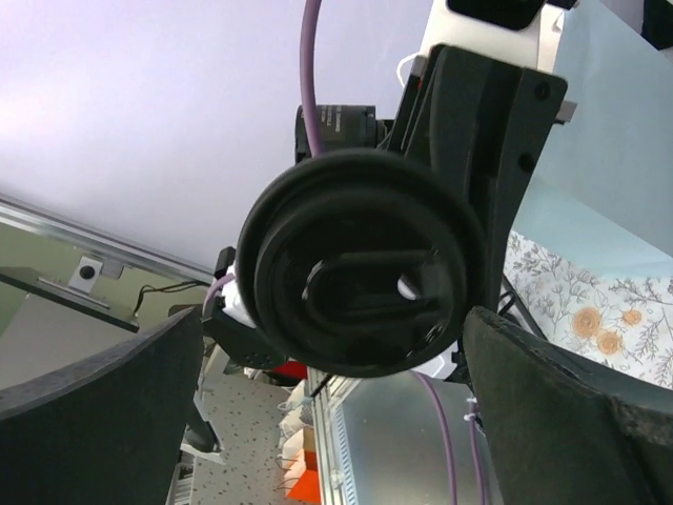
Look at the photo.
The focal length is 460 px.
The camera sees the point at [630, 418] at a depth of 6.4 cm.
The z-distance from the camera to the point at [120, 365] is 9.3 cm.
distance from the point at [1, 416] to the point at [630, 418] is roughly 8.8 cm
Depth comparison of the point at [423, 56] and the point at [368, 426]: the farther is the point at [368, 426].
The range from the camera to the point at [1, 416] is 6.2 cm.
The distance between the lens and the point at [78, 34] is 59.4 cm.
